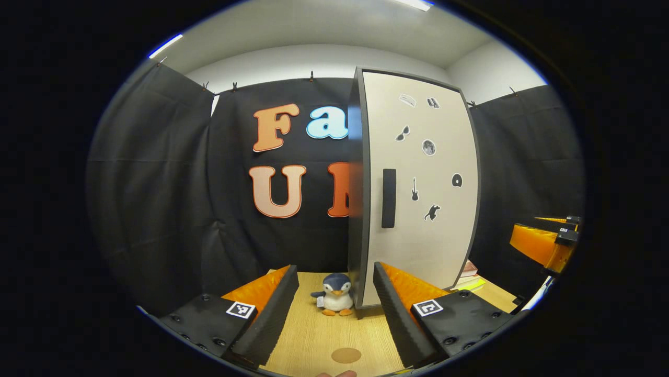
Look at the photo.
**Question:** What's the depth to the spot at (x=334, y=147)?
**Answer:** It's about 85.6 centimetres away.

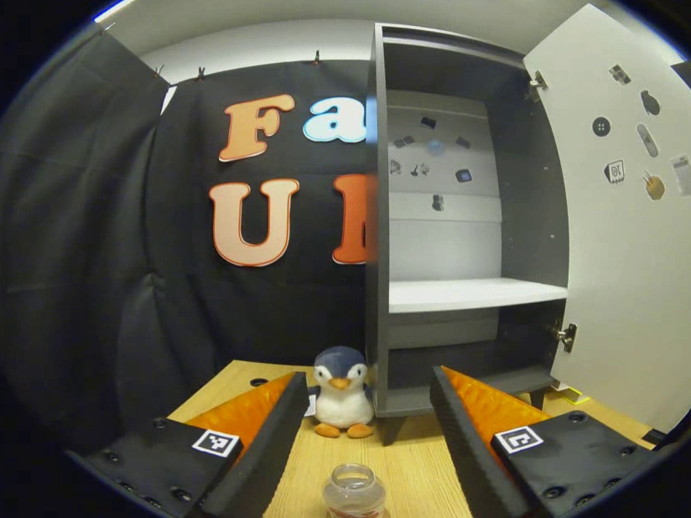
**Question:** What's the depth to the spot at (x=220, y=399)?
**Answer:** It's about 55.4 centimetres away.

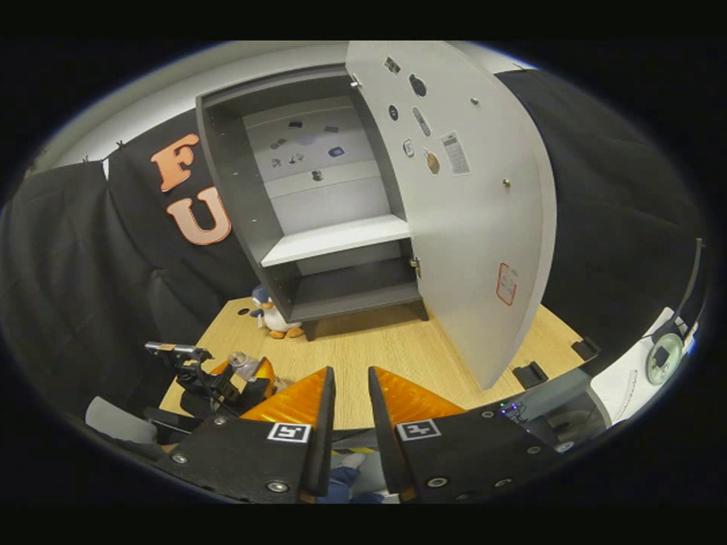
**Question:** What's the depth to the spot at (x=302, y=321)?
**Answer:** It's about 70.6 centimetres away.

